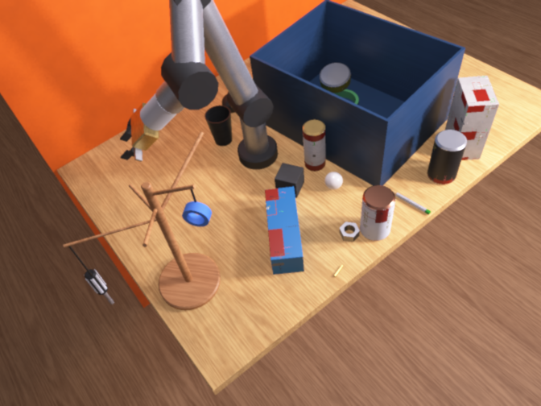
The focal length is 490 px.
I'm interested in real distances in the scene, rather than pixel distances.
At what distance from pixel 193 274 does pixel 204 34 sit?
50.7 cm

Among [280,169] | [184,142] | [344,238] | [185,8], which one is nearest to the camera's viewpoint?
[185,8]

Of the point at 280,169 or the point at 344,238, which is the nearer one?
the point at 344,238

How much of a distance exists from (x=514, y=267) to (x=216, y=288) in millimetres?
1434

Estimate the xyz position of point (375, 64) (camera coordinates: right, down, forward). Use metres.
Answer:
(0.285, -0.378, 1.348)

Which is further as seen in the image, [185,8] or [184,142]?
[184,142]

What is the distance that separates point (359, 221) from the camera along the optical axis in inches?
44.83

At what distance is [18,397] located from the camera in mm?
1835

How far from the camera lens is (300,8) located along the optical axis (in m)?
1.59

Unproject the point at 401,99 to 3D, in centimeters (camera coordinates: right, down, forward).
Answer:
(35.9, -28.5, 136.8)

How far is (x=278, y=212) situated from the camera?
109.9 centimetres

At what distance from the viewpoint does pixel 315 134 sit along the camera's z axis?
3.743 ft

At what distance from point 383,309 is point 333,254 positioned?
940mm

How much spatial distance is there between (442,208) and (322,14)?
612 mm

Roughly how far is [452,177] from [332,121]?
306mm

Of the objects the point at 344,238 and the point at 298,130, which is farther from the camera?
the point at 298,130

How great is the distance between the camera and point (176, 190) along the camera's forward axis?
801 millimetres

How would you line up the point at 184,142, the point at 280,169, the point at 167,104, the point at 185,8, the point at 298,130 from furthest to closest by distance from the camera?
the point at 184,142 > the point at 298,130 > the point at 280,169 > the point at 167,104 > the point at 185,8

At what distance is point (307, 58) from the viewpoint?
138.8cm

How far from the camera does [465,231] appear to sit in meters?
2.11

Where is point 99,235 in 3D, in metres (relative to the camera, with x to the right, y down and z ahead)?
(-0.305, 0.058, 0.853)

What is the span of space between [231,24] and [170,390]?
1310 mm

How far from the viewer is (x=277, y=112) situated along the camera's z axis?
128.3 centimetres
